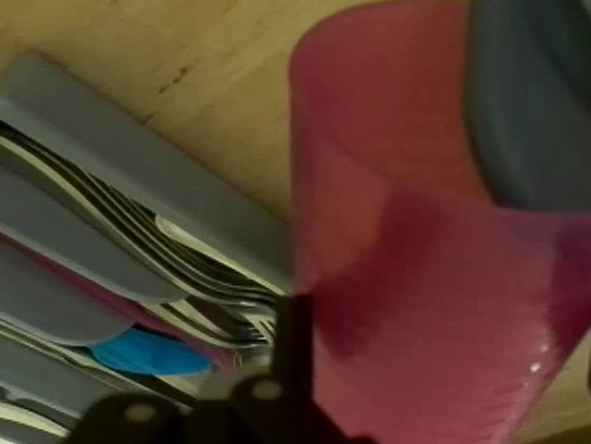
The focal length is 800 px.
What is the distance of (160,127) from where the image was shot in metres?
0.325

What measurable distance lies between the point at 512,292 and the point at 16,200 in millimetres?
236

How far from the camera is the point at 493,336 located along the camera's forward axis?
14.2 centimetres

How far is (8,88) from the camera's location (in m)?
0.266

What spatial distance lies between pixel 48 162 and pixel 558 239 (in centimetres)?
22.8

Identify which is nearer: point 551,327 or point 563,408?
point 551,327

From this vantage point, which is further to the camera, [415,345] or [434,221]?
[415,345]

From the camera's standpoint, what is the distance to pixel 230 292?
36.8 centimetres

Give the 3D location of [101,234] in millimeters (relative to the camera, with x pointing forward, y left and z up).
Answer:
(338, 82, -5)

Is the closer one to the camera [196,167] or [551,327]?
[551,327]

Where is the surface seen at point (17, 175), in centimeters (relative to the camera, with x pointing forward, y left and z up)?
(31.9, 11.0, 1.8)

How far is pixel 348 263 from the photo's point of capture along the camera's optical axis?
14.4 centimetres

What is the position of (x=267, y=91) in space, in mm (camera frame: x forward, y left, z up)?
(306, 11, 49)

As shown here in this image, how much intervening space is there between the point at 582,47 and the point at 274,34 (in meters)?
0.149

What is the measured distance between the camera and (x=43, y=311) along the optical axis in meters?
0.377

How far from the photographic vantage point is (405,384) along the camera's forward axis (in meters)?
0.156

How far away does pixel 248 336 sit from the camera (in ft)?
1.366

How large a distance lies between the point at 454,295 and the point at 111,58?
203mm

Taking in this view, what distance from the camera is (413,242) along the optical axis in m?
0.131

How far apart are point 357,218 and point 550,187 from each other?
0.032m

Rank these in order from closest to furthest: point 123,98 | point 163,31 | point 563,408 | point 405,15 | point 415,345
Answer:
point 415,345 → point 405,15 → point 163,31 → point 123,98 → point 563,408

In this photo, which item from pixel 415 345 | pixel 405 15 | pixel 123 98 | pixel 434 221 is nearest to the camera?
pixel 434 221

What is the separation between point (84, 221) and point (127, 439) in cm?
23.9
